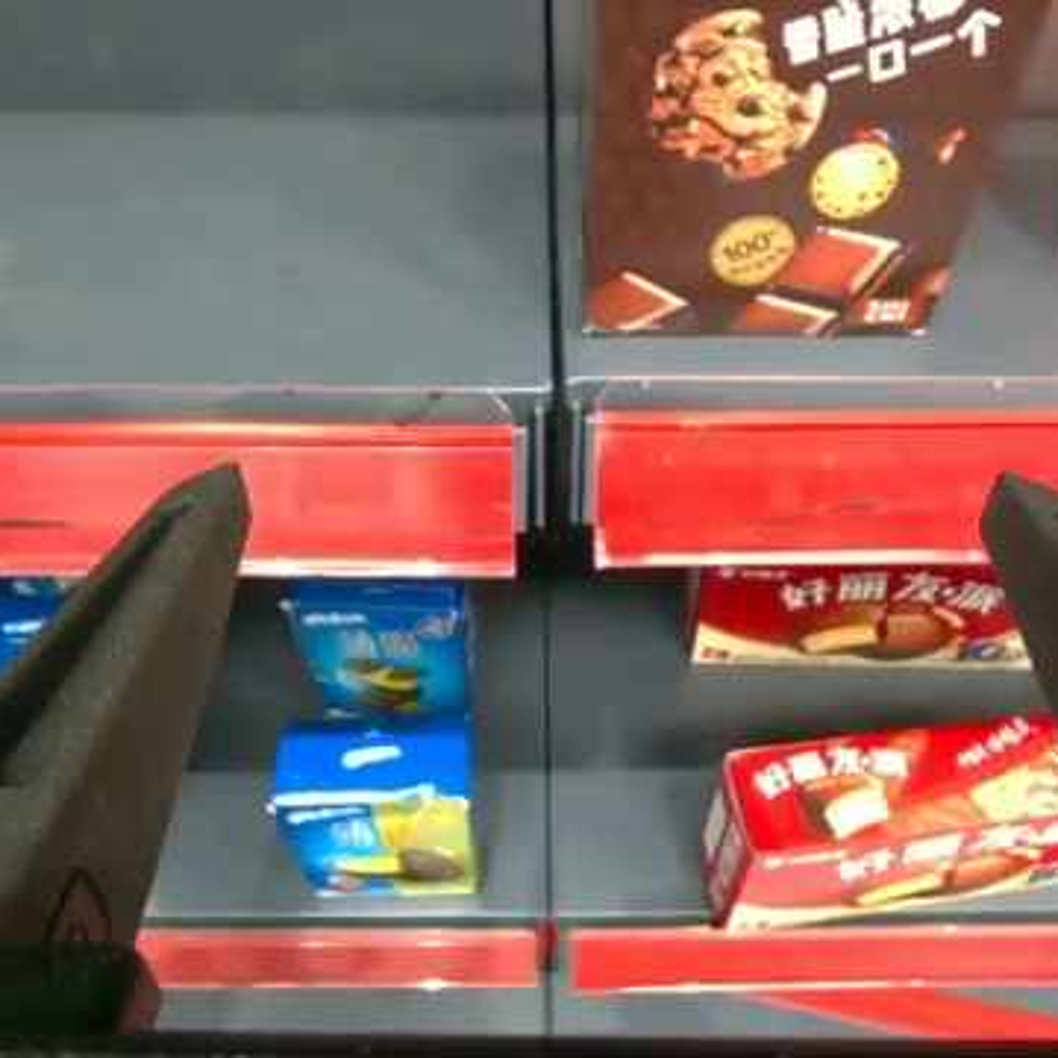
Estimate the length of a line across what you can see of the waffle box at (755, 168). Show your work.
Physical size ≈ 8.8 cm
Endpoints: (589, 168), (988, 168)
Size in pixels = 988 - 589 = 399 px
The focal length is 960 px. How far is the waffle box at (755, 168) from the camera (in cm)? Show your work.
Depth = focal length * physical size / size in pixels = 960 * 8.8 / 399 = 21.2 cm
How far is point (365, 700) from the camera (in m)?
0.636
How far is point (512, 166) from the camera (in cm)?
30.1
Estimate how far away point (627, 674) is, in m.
0.688
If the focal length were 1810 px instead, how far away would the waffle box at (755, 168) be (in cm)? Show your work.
Depth = focal length * physical size / size in pixels = 1810 * 8.8 / 399 = 39.9 cm
